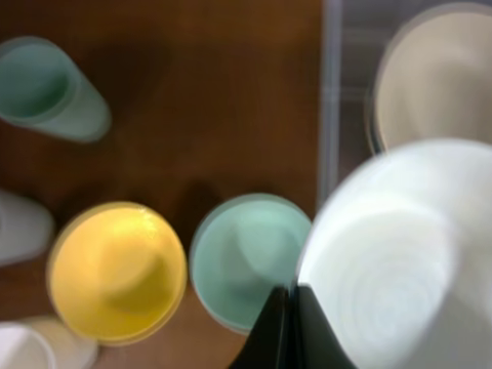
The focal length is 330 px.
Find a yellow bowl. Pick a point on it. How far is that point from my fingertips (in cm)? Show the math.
Where the fingertips would meet: pixel (292, 303), depth ≈ 9.5 cm
Yellow bowl: pixel (117, 264), depth ≈ 33.1 cm
Ahead = object depth - fingertip depth = 33.1 - 9.5 = 23.6 cm
Right of the fingertips ≈ -17.8 cm
Down from the fingertips ≈ 4.6 cm
Straight-line distance = √(ahead² + right² + down²) = √(23.6² + (-17.8)² + 4.6²) = 29.9 cm
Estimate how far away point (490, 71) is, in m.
0.366
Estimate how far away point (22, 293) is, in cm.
33.5
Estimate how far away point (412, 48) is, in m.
0.333
